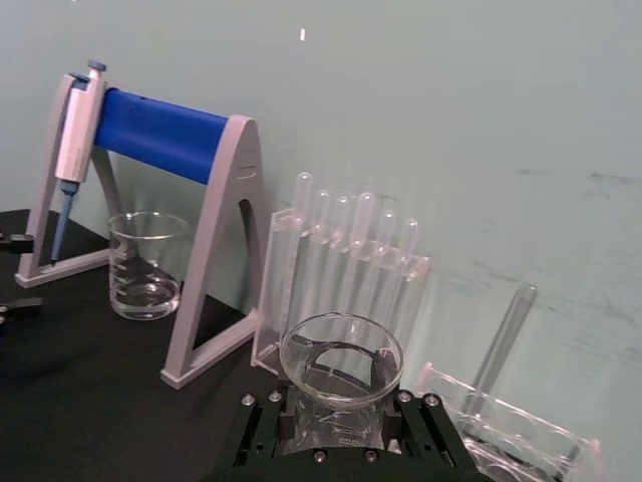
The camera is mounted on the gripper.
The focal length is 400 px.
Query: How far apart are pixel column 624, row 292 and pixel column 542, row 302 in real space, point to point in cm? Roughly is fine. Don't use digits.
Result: Six centimetres
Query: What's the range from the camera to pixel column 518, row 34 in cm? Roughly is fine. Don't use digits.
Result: Thirty-one centimetres
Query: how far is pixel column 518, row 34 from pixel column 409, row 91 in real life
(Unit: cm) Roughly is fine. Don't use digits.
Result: Ten centimetres
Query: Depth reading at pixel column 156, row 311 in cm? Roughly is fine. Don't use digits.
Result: Fifty centimetres
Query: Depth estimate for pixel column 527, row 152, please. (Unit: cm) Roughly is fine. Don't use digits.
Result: Thirty-three centimetres
